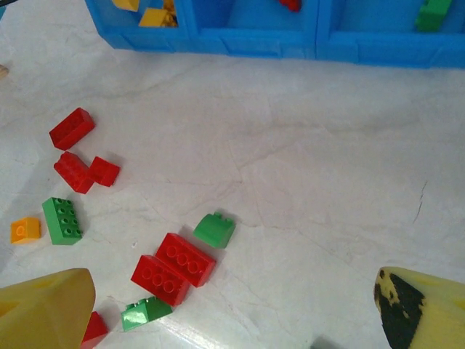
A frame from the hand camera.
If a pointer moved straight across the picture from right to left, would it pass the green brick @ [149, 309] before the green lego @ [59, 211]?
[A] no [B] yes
[B]
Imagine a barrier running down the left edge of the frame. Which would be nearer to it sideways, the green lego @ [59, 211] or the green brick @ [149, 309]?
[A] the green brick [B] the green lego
[B]
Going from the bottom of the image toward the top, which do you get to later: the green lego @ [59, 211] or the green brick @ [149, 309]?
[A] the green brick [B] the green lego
[B]
